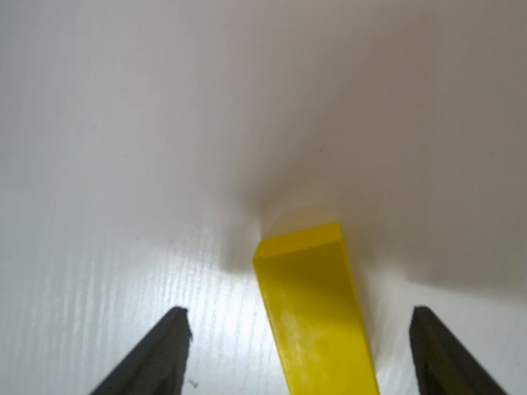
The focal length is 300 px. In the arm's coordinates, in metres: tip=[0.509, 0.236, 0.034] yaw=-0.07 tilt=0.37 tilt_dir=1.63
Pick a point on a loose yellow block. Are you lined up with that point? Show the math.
Loose yellow block: at (315, 321)
Where the gripper would land: (296, 320)
Offset right in the image ≈ 0.006 m
Offset up in the image ≈ -0.001 m
Image right, in the arm's axes = (cos(yaw), sin(yaw)) = (cos(-0.07), sin(-0.07)) = (0.998, -0.070)
Image up, in the arm's axes = (-sin(yaw), cos(yaw)) = (0.070, 0.998)
Move = offset right · image right + offset up · image up = 0.006 · (0.998, -0.070) + (-0.001) · (0.070, 0.998) = (0.006, -0.001) m
Goal = tip + move = (0.509, 0.236) + (0.006, -0.001) = (0.515, 0.235) m
Length of the move = √(0.006² + (-0.001)²) = 0.006 m
Lined up (within 0.02 m)? 0.006 < 0.02, so yes
